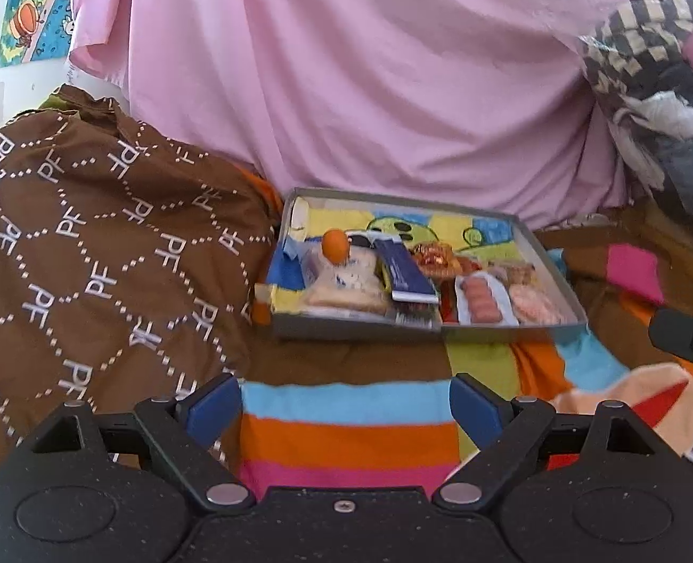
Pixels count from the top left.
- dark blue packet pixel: (406,274)
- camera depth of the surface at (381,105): 21.2 inches.
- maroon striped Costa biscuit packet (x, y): No maroon striped Costa biscuit packet in view.
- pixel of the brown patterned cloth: (74,247)
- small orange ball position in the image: (335,244)
